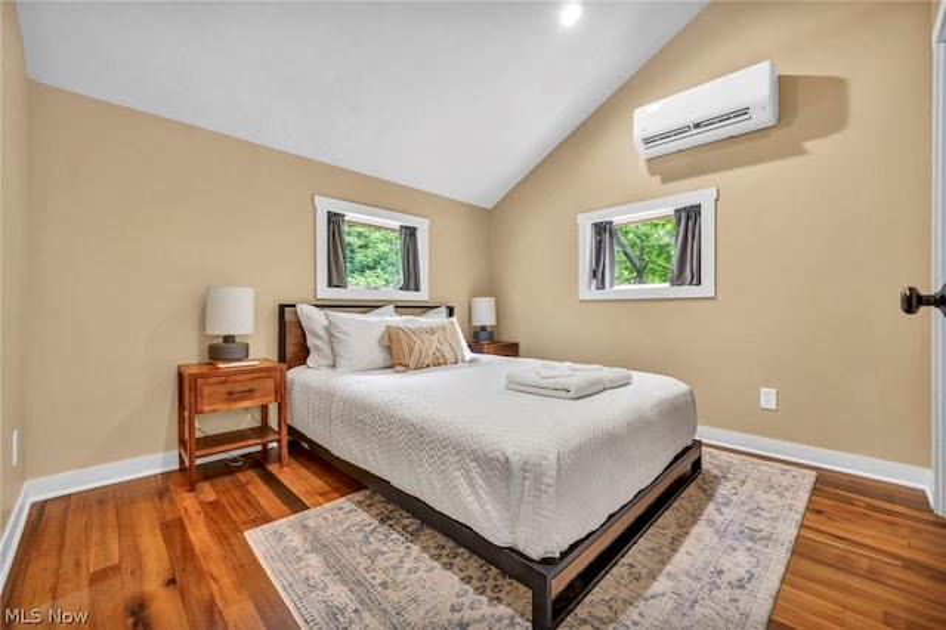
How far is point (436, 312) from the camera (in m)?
3.82
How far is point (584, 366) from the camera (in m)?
2.26
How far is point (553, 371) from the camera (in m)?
2.02
